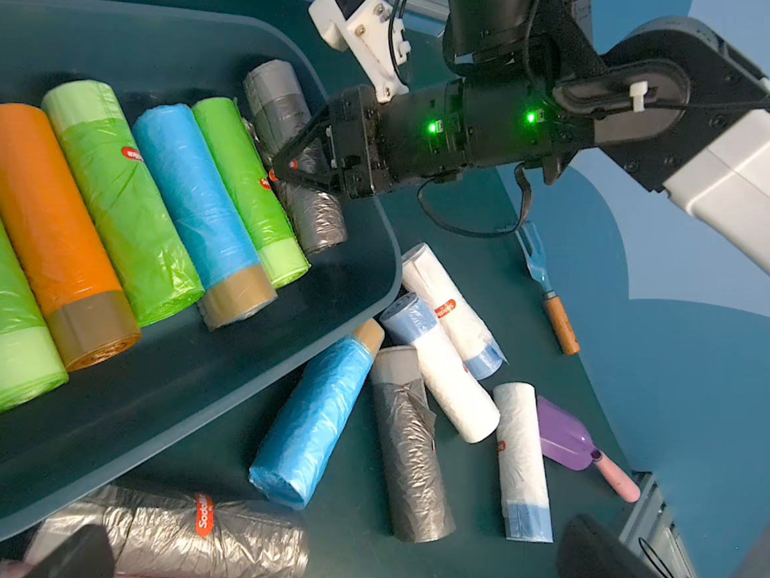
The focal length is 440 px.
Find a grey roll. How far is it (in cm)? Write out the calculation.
Position in the image: (404, 416)
Edge pixels: (381, 449), (433, 440)
Span in pixels = √((433 − 381)² + (449 − 440)²) = 53 px
Physical span ≈ 4.4 cm
Depth = focal length × physical span ÷ span in pixels = 440 × 4.4 ÷ 53 = 36.5 cm
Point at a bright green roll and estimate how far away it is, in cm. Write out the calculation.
Position in the image: (218, 118)
Edge pixels: (209, 98), (292, 280)
Span in pixels = √((292 − 209)² + (280 − 98)²) = 200 px
Physical span ≈ 14.2 cm
Depth = focal length × physical span ÷ span in pixels = 440 × 14.2 ÷ 200 = 31.2 cm
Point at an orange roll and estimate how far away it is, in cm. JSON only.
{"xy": [28, 179], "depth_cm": 24.7}
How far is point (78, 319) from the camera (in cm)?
23.9
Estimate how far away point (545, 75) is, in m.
0.239
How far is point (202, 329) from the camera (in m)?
0.321
